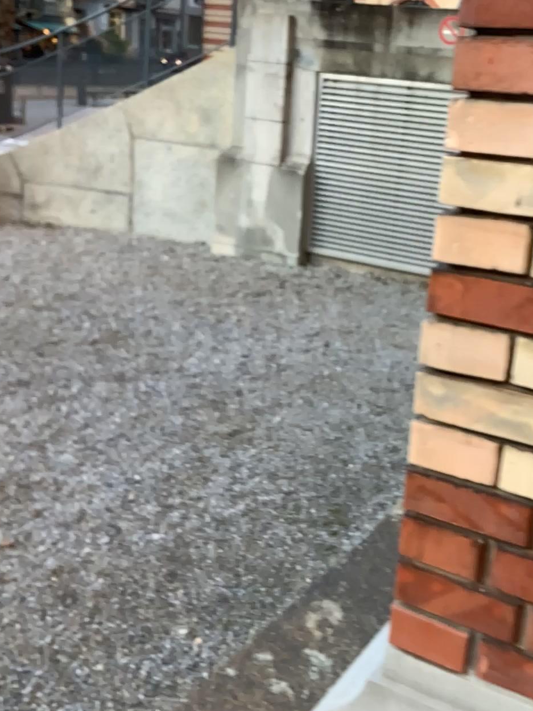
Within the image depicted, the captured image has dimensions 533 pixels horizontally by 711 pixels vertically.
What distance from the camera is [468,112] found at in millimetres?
1082

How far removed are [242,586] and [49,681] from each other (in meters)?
0.72

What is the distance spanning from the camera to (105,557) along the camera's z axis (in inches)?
127

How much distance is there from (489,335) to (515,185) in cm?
19

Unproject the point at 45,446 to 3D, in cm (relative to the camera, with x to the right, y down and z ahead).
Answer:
(-96, 39, 407)

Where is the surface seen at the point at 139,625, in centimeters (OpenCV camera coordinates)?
(-39, 82, 286)

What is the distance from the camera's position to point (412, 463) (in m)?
1.24

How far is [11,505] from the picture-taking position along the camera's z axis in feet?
11.6

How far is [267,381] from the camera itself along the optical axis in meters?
4.98

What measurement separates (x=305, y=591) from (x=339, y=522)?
53cm

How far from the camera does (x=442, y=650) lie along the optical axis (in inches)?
50.7

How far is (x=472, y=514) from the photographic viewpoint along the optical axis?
1211 millimetres

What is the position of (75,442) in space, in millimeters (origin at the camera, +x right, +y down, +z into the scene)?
(-847, 381, 4129)

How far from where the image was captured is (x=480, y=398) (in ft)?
3.82

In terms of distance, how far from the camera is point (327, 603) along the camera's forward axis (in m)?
2.98
